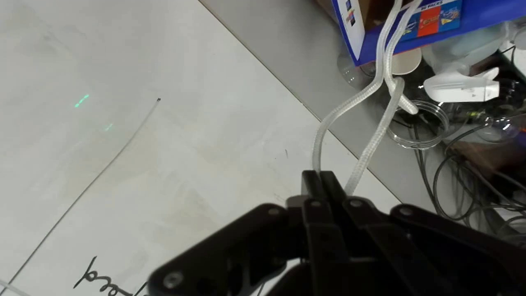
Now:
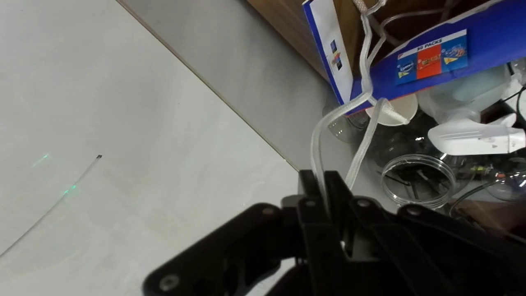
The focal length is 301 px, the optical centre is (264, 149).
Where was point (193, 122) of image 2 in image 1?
[226, 71]
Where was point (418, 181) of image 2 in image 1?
[420, 124]
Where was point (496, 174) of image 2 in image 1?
[486, 119]
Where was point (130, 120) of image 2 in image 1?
[178, 70]
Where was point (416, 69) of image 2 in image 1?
[418, 28]
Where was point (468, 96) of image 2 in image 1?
[463, 51]
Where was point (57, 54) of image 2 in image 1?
[118, 14]
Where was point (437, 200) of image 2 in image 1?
[432, 140]
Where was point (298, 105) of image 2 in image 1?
[315, 54]
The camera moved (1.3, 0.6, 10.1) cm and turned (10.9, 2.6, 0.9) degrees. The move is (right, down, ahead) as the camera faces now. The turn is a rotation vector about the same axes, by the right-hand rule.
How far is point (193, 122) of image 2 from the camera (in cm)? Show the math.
Match in image 1: (226, 71)
Lens distortion: small
With the camera's turn undone = (226, 71) rotated by (-10.9, -2.6, -0.9) degrees = (213, 130)
Disparity in x = 213 - 193 = 20 px
Pixels from centre = 213 - 264 = -51 px
Depth = (focal length · move right - pixels from centre · move ahead) / disparity = (301 · 1.3 - (-51) · 10.1) / 20 = (391.3 - (-515.1)) / 20 = 906.4 / 20 = 45.3 cm
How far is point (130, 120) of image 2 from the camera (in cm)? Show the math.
Match in image 1: (178, 70)
Lens distortion: small
With the camera's turn undone = (178, 70) rotated by (-10.9, -2.6, -0.9) degrees = (165, 130)
Disparity in x = 165 - 130 = 35 px
Pixels from centre = 165 - 264 = -99 px
Depth = (focal length · move right - pixels from centre · move ahead) / disparity = (301 · 1.3 - (-99) · 10.1) / 35 = (391.3 - (-999.9)) / 35 = 1391.2 / 35 = 39.7 cm
